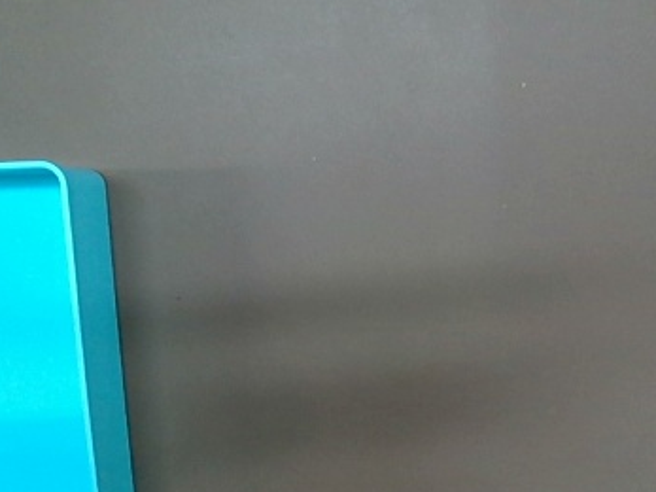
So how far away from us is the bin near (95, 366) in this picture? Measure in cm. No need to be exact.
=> 51 cm
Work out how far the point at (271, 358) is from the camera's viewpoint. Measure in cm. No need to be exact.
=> 58 cm
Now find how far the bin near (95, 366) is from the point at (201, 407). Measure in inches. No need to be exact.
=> 4 in
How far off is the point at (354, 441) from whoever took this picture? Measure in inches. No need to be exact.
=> 23 in
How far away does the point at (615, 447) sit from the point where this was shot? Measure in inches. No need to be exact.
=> 23 in
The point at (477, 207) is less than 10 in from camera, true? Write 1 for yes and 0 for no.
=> 0
